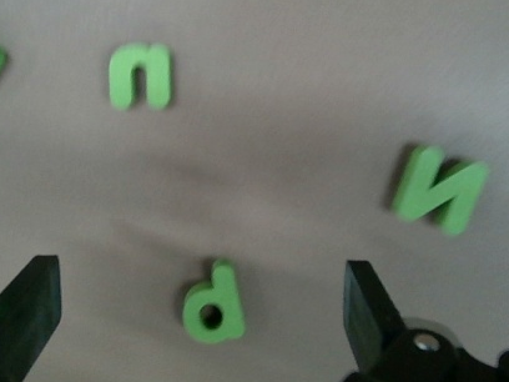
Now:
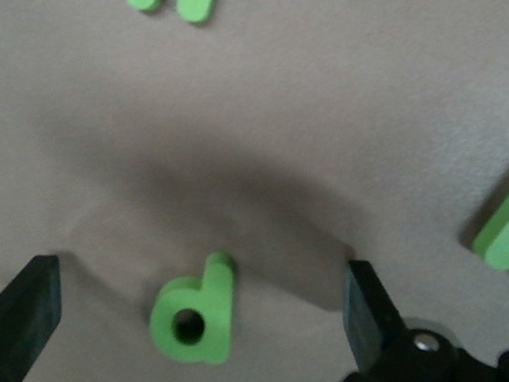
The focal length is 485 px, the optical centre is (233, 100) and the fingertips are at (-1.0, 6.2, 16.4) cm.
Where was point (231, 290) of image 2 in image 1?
[236, 283]
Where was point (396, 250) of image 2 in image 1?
[339, 225]
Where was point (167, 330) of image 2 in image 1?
[197, 323]
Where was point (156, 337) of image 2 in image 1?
[190, 330]
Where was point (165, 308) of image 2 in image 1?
[191, 308]
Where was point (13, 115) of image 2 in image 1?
[51, 199]
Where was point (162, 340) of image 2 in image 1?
[195, 331]
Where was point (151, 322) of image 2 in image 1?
[184, 320]
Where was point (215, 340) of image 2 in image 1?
[232, 321]
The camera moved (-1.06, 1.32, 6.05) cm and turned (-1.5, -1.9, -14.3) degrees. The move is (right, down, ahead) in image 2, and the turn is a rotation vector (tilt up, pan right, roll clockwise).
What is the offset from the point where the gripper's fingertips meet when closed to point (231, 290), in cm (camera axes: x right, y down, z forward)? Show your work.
Same point in image 1: (236, 283)
Lens distortion: small
With the camera's turn undone = (236, 283) rotated by (1.5, 1.9, 14.3) degrees = (209, 266)
Parallax in y = 266 - 290 = -24 px
Pixels from centre = 266 - 100 = 166 px
Depth = (focal length · move down - pixels from centre · move ahead) / parallax = (485 · 1.32 - 166 · 6.05) / (-24) = (640.2 - 1004.3) / (-24) = -364.1 / (-24) = 15.2 cm
Right of the camera = (x - centre x) · depth / focal length = (231 - 233) · 15.2 / 485 = -0.1 cm
Down from the camera = (y - centre y) · depth / focal length = (290 - 100) · 15.2 / 485 = 6.0 cm
From the fingertips = (right, down, depth) - fingertips = (-0.1, 6.0, 15.2) - (-1.0, 6.2, 16.4) = (0.9, -0.2, -1.2) cm
Between the fingers? yes
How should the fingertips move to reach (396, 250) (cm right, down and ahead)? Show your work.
Same point in image 1: (339, 225)
Lens distortion: small
With the camera's turn undone = (339, 225) rotated by (1.5, 1.9, 14.3) degrees = (322, 237)
Parallax in x = 322 - 396 = -74 px
Pixels from centre = 322 - 233 = 89 px
Depth = (focal length · move right - pixels from centre · move ahead) / parallax = (485 · (-1.06) - 89 · 6.05) / (-74) = (-514.1 - 538.45) / (-74) = -1052.55 / (-74) = 14.2 cm
Right of the camera = (x - centre x) · depth / focal length = (396 - 233) · 14.2 / 485 = 4.8 cm
Down from the camera = (y - centre y) · depth / focal length = (250 - 100) · 14.2 / 485 = 4.4 cm
From the fingertips = (right, down, depth) - fingertips = (4.8, 4.4, 14.2) - (-1.0, 6.2, 16.4) = (5.8, -1.8, -2.2) cm
Between the fingers? no
